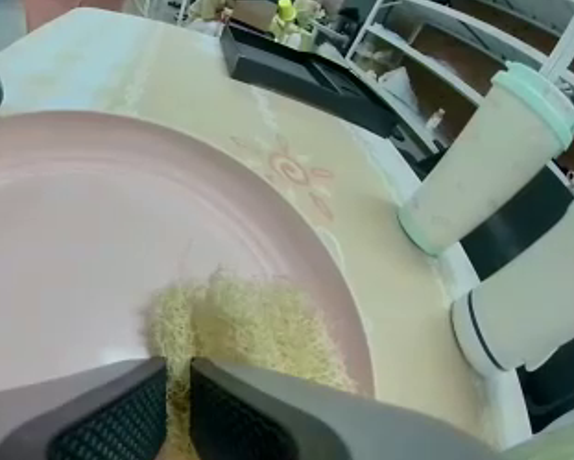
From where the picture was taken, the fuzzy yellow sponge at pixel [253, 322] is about 12 centimeters away.
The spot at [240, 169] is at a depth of 17 centimeters.
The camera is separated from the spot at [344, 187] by 30 centimeters.
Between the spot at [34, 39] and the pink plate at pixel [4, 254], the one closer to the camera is the pink plate at pixel [4, 254].
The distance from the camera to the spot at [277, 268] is 16 centimeters.
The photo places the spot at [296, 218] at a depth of 16 centimeters.
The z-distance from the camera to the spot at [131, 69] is 26 centimeters.
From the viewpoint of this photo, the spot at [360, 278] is 22 centimeters away.
